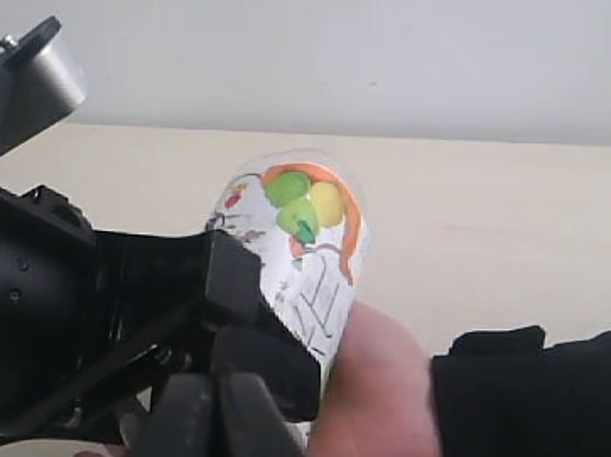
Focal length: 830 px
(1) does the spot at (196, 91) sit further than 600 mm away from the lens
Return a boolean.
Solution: true
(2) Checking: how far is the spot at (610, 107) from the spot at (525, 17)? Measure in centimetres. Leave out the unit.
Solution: 9.9
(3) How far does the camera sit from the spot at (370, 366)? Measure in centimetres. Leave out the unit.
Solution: 32.6
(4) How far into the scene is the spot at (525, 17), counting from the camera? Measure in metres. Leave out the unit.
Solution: 0.651
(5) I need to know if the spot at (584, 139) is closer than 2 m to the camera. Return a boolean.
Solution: true
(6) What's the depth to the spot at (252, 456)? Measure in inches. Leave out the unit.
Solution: 3.6
